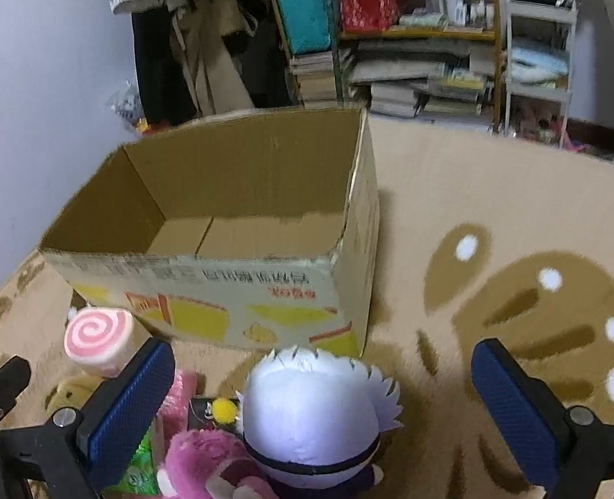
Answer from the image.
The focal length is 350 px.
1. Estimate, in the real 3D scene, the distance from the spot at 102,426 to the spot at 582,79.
Around 138.4 cm
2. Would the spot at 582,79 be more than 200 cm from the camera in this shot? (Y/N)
N
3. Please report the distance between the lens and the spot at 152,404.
Around 8.9 cm
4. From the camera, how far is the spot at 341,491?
Around 14.2 cm
